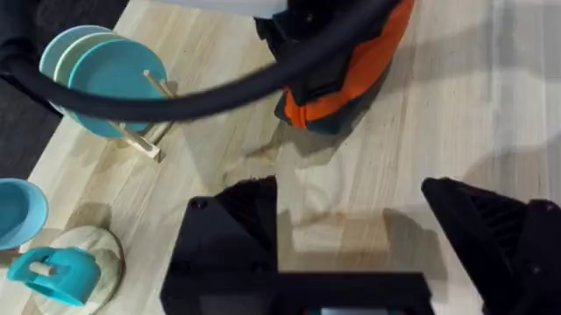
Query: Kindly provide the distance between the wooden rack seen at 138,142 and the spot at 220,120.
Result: 4.0 inches.
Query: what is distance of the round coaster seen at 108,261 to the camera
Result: 13.7 inches.
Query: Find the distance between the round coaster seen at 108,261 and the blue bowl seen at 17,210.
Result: 4.1 inches.
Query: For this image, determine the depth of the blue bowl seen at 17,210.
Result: 11.0 inches.
